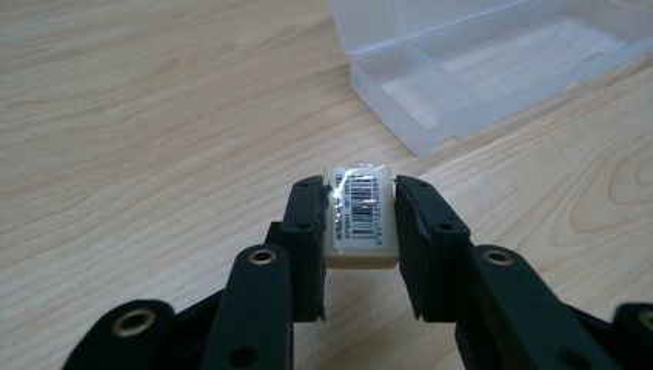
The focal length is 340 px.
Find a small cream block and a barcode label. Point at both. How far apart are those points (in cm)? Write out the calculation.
Small cream block: pixel (361, 245), depth ≈ 9.4 cm
Barcode label: pixel (359, 207), depth ≈ 10.3 cm
Offset across the image ≈ 1.0 cm
Depth offset = 10.3 − 9.4 = 0.9 cm
Distance = √(offset across the image² + depth offset²) = √(1.0² + 0.9²) = 1.3 cm
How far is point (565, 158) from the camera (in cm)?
17.6
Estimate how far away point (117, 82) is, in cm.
21.5
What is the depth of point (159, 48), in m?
0.239
